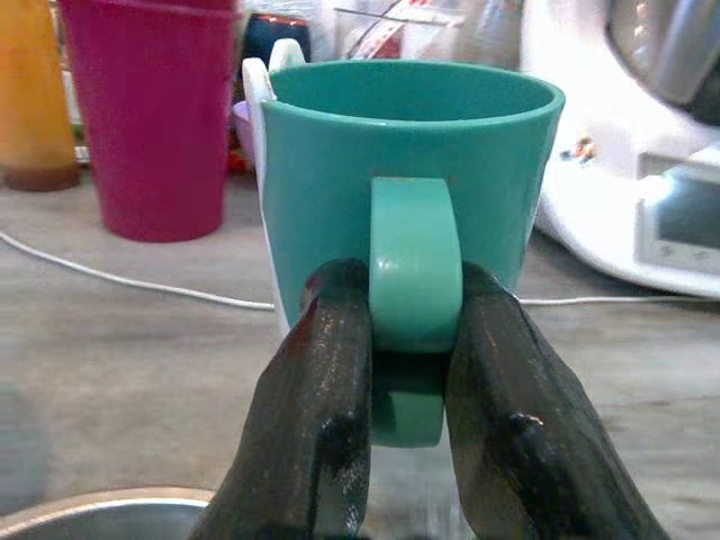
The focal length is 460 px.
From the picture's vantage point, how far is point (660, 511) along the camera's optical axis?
194 millimetres

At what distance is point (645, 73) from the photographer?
369 mm

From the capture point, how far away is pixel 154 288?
0.28 meters

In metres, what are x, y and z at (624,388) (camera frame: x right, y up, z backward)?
(0.153, -0.073, -0.262)

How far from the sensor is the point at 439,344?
7.2cm

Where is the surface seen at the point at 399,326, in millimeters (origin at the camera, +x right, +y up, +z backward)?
(6, -10, -71)

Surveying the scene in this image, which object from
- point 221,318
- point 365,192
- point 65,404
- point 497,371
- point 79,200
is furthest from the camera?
point 79,200

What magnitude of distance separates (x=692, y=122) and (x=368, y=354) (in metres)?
0.41

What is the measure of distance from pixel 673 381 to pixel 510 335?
0.911 ft

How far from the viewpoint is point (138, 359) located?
224mm

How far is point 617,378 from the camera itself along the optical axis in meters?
0.27

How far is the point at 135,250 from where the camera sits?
0.31m

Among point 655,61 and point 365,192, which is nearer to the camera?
point 365,192

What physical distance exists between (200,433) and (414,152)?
0.16m

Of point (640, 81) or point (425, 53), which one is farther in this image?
point (425, 53)

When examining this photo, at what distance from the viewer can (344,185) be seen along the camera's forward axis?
0.10 metres

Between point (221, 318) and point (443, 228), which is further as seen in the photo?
point (221, 318)

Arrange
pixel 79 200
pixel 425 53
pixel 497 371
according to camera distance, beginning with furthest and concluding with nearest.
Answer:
pixel 425 53
pixel 79 200
pixel 497 371

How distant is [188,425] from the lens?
19.4 cm

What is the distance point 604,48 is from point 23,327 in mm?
461

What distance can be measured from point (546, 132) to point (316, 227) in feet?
0.19

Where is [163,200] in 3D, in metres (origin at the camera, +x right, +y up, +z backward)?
(-0.129, 0.041, -0.302)

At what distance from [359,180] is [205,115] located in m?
0.23
